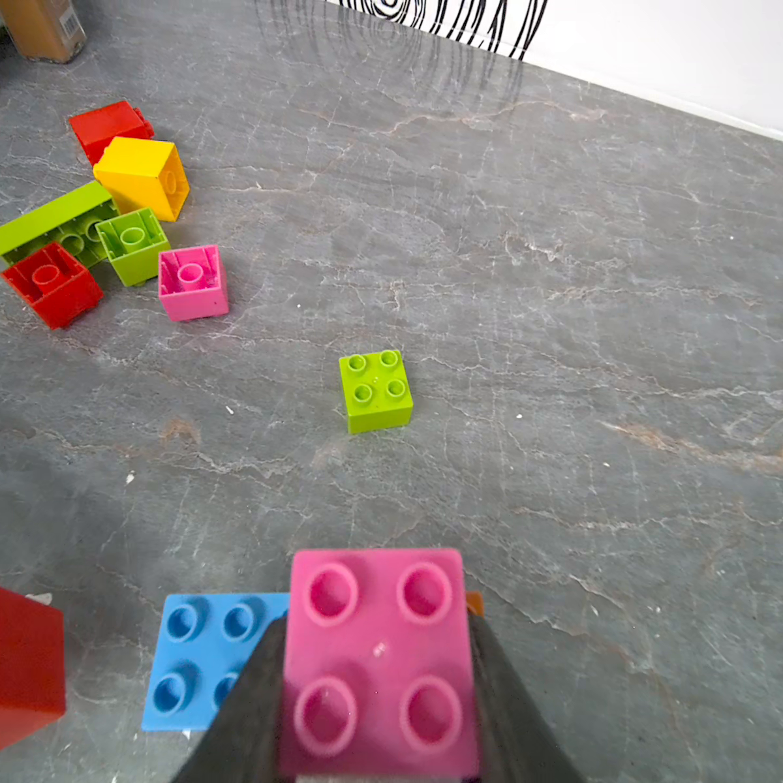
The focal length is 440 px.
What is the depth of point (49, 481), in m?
0.202
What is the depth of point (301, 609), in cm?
7.7
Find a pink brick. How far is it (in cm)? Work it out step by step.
Position in the image: (376, 661)
Endpoints: (284, 663), (471, 663)
Apparent size = 471 - 284 = 187 px
Physical size: about 3.1 cm
Distance = focal length * physical size / apparent size = 440 * 3.1 / 187 = 7.3 cm
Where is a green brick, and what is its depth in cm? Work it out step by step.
Position in the image: (376, 395)
Endpoints: (371, 354), (382, 428)
Apparent size = sqrt((382 - 371)^2 + (428 - 354)^2) = 75 px
Physical size: about 3.5 cm
Distance = focal length * physical size / apparent size = 440 * 3.5 / 75 = 20.5 cm
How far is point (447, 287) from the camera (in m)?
0.272
